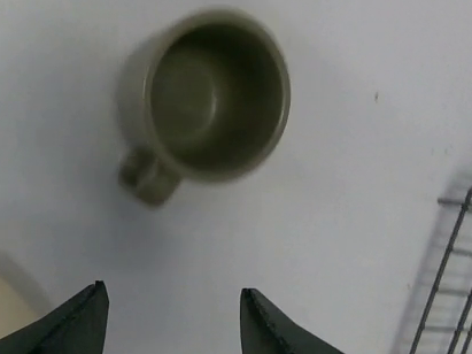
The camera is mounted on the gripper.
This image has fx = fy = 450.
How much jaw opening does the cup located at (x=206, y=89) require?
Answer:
I'd say 81 mm.
